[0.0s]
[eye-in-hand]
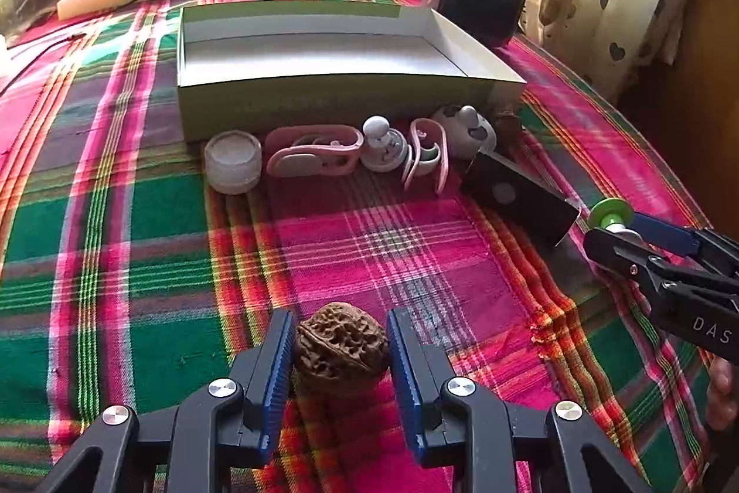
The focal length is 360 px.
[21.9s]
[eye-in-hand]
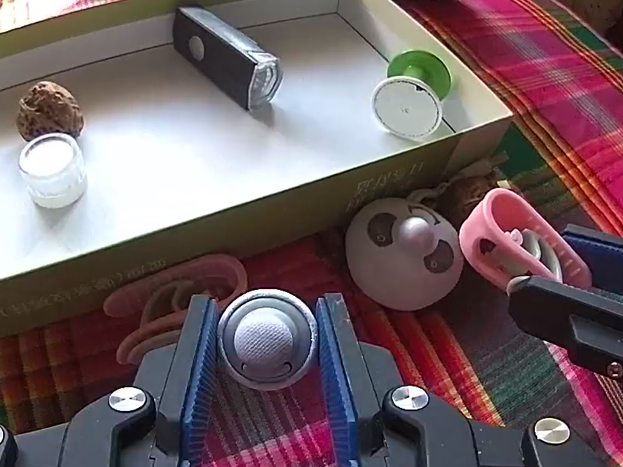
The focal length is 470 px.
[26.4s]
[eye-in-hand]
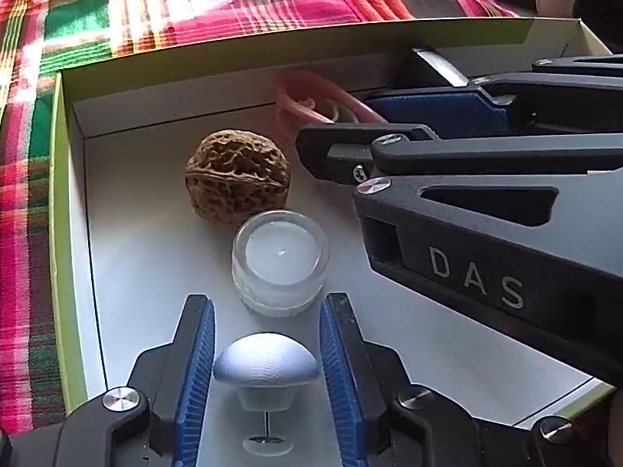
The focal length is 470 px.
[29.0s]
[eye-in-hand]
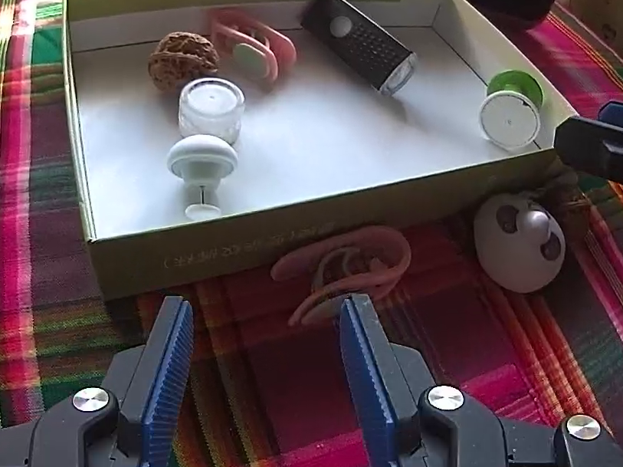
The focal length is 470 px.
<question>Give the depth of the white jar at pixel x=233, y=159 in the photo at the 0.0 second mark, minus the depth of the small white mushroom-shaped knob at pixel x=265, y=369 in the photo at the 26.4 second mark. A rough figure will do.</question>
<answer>53 mm.</answer>
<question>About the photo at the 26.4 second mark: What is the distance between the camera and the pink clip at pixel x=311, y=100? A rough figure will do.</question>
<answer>165 mm.</answer>
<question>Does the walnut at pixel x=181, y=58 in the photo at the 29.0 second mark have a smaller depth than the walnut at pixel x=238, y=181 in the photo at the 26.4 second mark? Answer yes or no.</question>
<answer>No.</answer>
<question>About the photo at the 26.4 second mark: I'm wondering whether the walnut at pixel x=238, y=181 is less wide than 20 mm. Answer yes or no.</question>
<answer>No.</answer>
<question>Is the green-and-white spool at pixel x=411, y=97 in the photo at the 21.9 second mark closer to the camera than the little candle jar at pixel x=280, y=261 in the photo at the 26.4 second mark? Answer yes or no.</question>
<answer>No.</answer>
